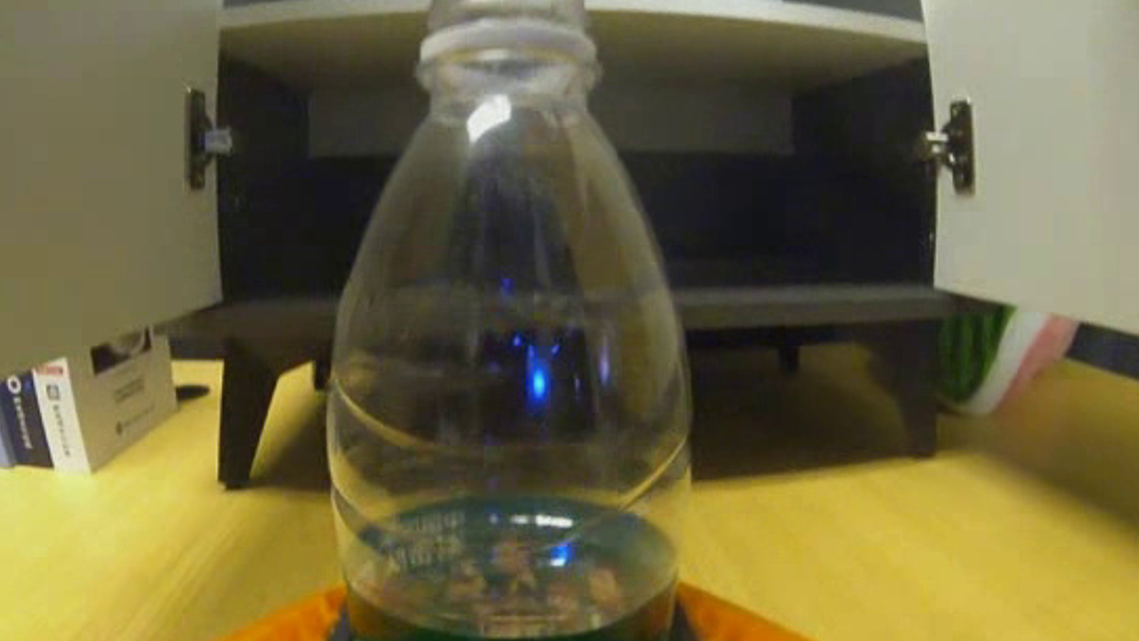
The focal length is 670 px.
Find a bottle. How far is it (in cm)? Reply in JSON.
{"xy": [511, 407], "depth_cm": 9.9}
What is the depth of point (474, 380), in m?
0.099
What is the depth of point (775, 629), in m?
0.111
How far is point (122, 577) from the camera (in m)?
0.293
